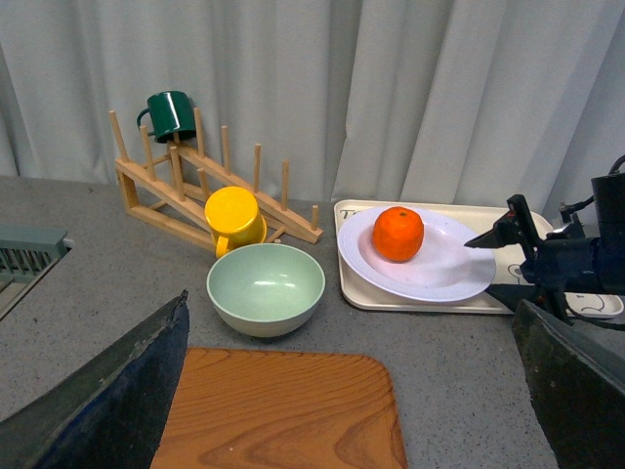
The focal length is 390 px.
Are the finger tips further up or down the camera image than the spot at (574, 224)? down
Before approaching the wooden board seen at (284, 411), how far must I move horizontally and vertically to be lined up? 3.7 cm left, 26.4 cm down
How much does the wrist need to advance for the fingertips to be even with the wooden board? 16.3 cm
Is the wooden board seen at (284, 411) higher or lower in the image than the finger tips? lower
